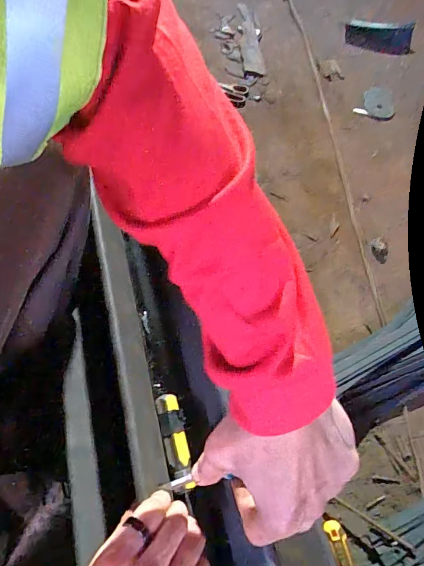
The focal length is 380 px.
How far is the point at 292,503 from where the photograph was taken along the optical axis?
22.7cm

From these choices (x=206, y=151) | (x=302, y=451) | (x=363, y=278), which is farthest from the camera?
(x=363, y=278)

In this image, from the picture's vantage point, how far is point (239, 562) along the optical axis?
29.5 centimetres

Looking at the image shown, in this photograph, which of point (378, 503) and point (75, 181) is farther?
point (378, 503)

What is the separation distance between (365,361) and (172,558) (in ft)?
1.564

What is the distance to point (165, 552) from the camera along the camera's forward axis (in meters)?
0.245

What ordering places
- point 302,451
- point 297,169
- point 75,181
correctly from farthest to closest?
point 297,169, point 75,181, point 302,451

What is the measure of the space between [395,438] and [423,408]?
0.079 meters

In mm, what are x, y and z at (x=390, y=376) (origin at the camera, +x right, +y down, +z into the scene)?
(304, 159, 642)

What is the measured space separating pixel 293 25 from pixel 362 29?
0.213 m

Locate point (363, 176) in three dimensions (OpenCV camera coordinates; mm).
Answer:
(360, -252, 893)

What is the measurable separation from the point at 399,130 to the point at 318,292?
55.7 cm

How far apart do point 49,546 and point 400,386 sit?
60.6cm

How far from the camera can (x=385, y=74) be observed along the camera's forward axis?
1.120m

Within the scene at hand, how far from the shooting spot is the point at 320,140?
95.1 cm

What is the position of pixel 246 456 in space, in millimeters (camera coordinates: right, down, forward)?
(22, 109, 235)

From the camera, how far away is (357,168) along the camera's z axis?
2.987 ft

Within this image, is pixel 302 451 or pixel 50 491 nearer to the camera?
pixel 302 451

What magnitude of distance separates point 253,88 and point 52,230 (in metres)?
0.900

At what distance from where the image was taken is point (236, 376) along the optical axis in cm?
20.8

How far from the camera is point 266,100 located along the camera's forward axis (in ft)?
3.372

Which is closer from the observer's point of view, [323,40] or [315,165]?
[315,165]

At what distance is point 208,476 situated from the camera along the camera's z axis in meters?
0.280
